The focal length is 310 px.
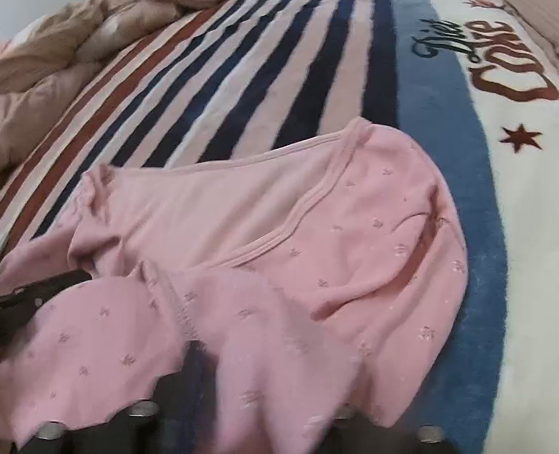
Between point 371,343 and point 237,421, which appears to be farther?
point 371,343

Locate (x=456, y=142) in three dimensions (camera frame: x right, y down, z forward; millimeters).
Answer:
(124, -62, 186)

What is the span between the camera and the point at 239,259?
6.51 inches

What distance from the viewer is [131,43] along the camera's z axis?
2.310 feet

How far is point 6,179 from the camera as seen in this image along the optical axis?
1.503 ft

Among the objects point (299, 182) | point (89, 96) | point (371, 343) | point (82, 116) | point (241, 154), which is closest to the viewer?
point (371, 343)

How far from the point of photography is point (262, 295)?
0.418 ft

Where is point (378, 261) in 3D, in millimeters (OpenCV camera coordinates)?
(47, 15, 140)

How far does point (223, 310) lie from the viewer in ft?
0.417

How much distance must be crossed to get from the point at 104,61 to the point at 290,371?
0.959 metres

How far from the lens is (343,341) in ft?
0.397

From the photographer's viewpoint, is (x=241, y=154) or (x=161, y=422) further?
(x=241, y=154)

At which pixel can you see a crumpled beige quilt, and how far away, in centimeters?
(7, 102), 42.9 centimeters

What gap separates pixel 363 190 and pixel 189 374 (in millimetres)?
130

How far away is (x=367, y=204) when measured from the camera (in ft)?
0.539

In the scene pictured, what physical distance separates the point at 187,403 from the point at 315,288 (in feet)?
0.274

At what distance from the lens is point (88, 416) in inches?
3.90

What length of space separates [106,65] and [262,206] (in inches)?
30.95
